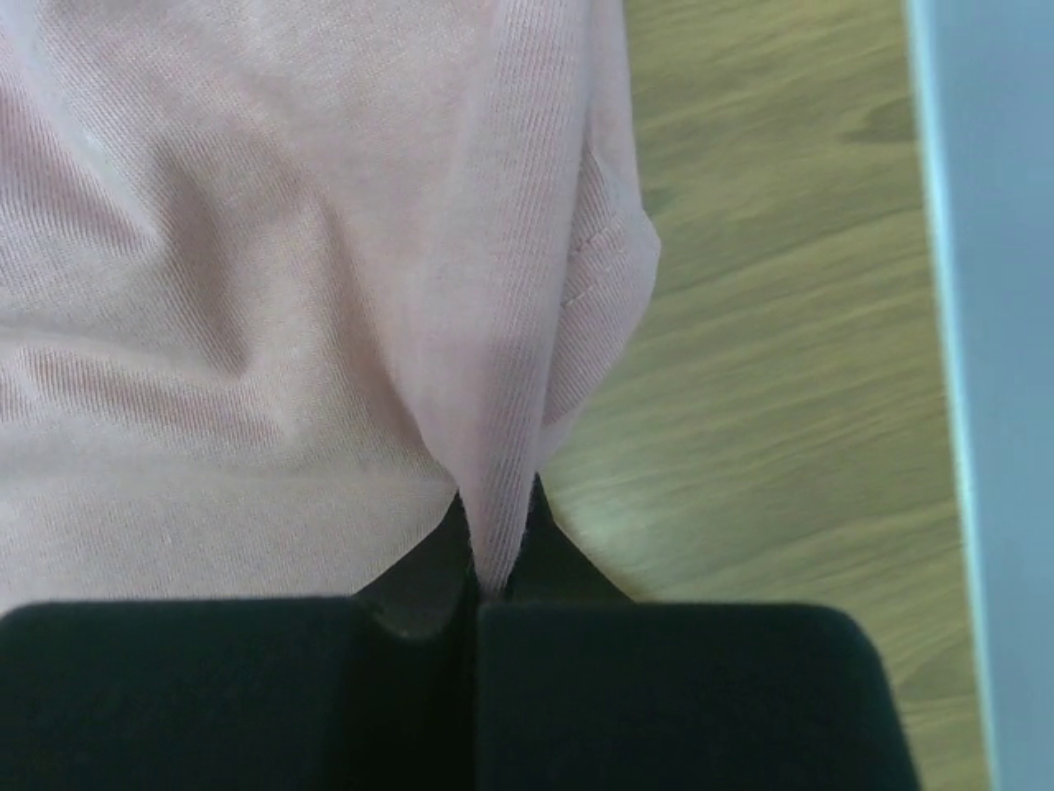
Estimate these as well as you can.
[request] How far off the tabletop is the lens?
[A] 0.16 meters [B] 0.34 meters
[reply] [A] 0.16 meters
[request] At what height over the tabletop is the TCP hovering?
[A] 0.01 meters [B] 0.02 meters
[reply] [B] 0.02 meters
